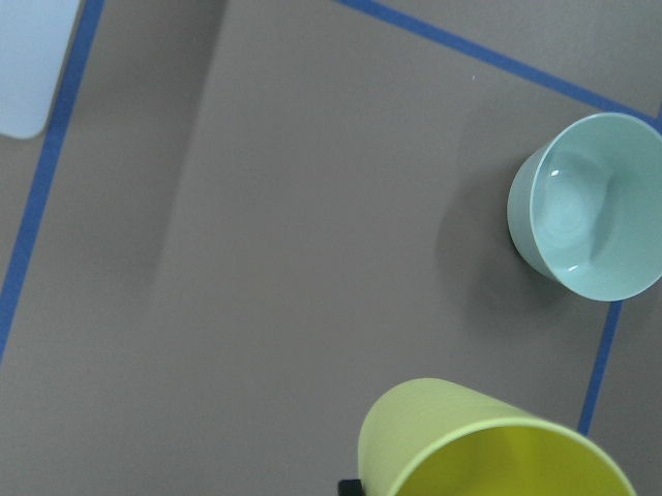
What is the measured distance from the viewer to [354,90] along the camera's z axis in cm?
31.1

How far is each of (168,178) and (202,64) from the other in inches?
2.83

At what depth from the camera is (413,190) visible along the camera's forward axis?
1.054 ft

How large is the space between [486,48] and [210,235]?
0.23 meters

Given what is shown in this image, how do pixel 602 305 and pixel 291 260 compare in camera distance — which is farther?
pixel 602 305

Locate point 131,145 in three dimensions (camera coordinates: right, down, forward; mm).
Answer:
(-118, -62, 284)

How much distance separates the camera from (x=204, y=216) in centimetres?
29.4

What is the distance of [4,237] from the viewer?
0.889ft

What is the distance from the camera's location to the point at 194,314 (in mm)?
294

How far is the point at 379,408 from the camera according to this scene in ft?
0.67

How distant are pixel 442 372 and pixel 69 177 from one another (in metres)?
0.26

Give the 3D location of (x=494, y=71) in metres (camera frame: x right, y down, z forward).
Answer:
(0.112, -0.123, 0.331)

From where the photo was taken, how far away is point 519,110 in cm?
33.6

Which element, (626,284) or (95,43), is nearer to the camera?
(95,43)

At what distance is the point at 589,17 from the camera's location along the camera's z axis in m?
0.34

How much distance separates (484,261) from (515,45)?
0.15m

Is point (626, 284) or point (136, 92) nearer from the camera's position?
point (136, 92)

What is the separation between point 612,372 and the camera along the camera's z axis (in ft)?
1.17

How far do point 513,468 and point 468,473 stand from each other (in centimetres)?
1.8

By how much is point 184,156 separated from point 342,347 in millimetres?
156

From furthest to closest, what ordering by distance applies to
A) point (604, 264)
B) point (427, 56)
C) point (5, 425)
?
point (604, 264), point (427, 56), point (5, 425)

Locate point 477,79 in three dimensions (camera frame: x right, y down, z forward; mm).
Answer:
(100, -117, 328)

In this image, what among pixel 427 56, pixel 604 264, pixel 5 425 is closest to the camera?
pixel 5 425
